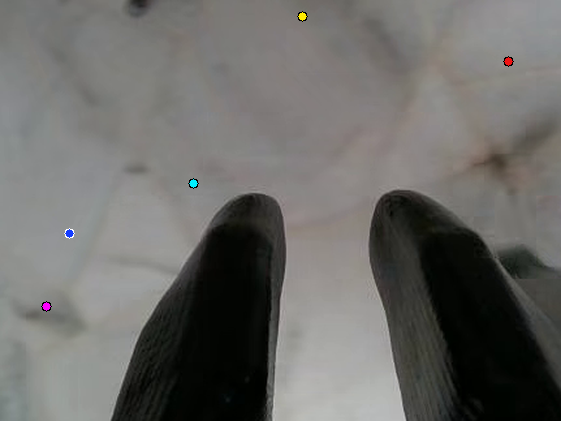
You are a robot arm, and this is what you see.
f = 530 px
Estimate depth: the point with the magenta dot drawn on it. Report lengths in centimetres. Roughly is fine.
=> 82 cm
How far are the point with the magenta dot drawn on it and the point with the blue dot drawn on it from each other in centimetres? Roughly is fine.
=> 12 cm
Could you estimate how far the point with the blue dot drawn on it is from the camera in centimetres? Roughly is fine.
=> 81 cm
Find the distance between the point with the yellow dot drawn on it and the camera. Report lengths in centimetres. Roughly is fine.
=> 72 cm
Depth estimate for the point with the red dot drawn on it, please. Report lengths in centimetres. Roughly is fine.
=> 61 cm
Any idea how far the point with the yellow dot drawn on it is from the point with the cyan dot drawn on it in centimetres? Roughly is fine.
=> 28 cm
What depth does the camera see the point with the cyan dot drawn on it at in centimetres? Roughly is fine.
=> 75 cm
